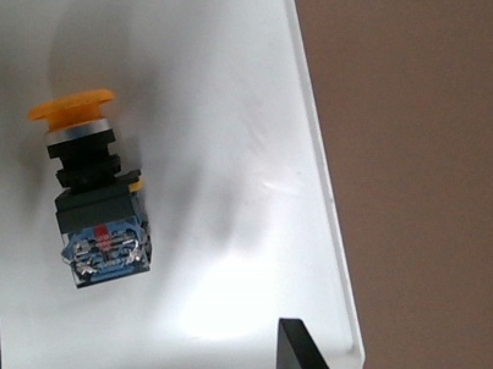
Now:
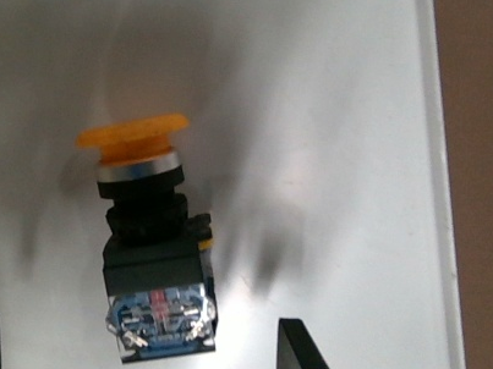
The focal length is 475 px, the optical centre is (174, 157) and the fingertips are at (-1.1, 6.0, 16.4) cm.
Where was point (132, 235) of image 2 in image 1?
[77, 183]
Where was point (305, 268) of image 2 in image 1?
[218, 209]
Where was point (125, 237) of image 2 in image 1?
[71, 187]
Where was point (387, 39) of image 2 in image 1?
[264, 24]
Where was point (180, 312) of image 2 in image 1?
[119, 241]
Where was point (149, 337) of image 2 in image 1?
[97, 264]
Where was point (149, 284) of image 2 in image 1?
[93, 221]
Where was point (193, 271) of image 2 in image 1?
[126, 207]
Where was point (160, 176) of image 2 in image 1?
[95, 136]
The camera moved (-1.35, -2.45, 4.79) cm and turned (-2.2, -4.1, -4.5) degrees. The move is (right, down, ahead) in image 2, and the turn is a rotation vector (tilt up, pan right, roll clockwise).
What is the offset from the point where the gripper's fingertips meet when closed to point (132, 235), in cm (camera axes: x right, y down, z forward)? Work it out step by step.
Same point in image 1: (77, 183)
Lens distortion: small
With the camera's turn undone = (77, 183) rotated by (2.2, 4.1, 4.5) degrees = (111, 158)
Disparity in y = 158 - 235 = -77 px
Pixels from centre = 158 - 157 = 1 px
Depth = (focal length * move down - pixels from centre * move ahead) / disparity = (475 * (-2.45) - 1 * 4.79) / (-77) = (-1163.75 - 4.79) / (-77) = -1168.54 / (-77) = 15.2 cm
Right of the camera = (x - centre x) * depth / focal length = (132 - 174) * 15.2 / 475 = -1.3 cm
Down from the camera = (y - centre y) * depth / focal length = (235 - 157) * 15.2 / 475 = 2.5 cm
From the fingertips = (right, down, depth) - fingertips = (-1.3, 2.5, 15.2) - (-1.1, 6.0, 16.4) = (-0.2, -3.5, -1.2) cm
Would closing now pinch that exact spot? no
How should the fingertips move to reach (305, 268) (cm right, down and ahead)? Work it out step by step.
Same point in image 1: (218, 209)
Lens distortion: small
With the camera's turn undone = (218, 209) rotated by (2.2, 4.1, 4.5) degrees = (249, 196)
Disparity in y = 196 - 268 = -72 px
Pixels from centre = 196 - 157 = 39 px
Depth = (focal length * move down - pixels from centre * move ahead) / disparity = (475 * (-2.45) - 39 * 4.79) / (-72) = (-1163.75 - 186.81) / (-72) = -1350.56 / (-72) = 18.8 cm
Right of the camera = (x - centre x) * depth / focal length = (305 - 174) * 18.8 / 475 = 5.2 cm
Down from the camera = (y - centre y) * depth / focal length = (268 - 157) * 18.8 / 475 = 4.4 cm
From the fingertips = (right, down, depth) - fingertips = (5.2, 4.4, 18.8) - (-1.1, 6.0, 16.4) = (6.3, -1.6, 2.4) cm
Would closing now pinch that exact spot? no
